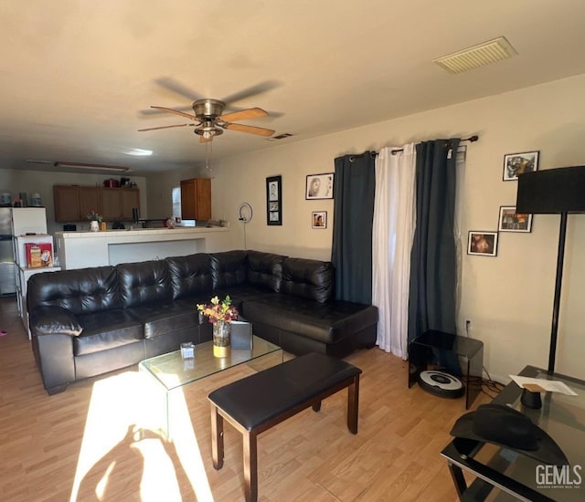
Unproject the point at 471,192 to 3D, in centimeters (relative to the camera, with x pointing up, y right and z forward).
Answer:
(52, 158, 290)

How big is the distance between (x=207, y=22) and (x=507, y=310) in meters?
3.01

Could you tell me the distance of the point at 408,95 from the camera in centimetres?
269

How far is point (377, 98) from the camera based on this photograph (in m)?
2.75

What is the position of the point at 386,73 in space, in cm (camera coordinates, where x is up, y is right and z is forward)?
(122, 65, 226)

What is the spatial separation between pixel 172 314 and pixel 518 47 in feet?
11.1

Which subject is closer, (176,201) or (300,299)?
(300,299)

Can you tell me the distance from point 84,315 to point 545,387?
378cm

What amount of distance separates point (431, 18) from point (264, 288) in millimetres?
3326

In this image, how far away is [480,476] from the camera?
134 cm

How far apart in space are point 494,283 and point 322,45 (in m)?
2.35

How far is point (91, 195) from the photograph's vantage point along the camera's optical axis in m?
7.08

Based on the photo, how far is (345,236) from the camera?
149 inches

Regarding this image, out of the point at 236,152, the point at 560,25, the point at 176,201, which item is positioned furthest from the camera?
the point at 176,201

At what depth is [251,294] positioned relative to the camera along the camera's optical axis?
4031mm

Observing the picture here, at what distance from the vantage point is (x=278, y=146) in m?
4.68

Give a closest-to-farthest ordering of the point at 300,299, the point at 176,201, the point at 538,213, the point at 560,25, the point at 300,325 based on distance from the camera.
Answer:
1. the point at 560,25
2. the point at 538,213
3. the point at 300,325
4. the point at 300,299
5. the point at 176,201

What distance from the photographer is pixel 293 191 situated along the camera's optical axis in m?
4.52

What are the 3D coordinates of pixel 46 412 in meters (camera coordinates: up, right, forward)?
(-1.19, -1.82, 2.42)

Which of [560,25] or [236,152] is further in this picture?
[236,152]

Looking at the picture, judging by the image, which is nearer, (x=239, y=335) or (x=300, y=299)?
(x=239, y=335)

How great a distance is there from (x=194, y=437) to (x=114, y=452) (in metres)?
0.47

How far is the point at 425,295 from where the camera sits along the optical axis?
3119mm
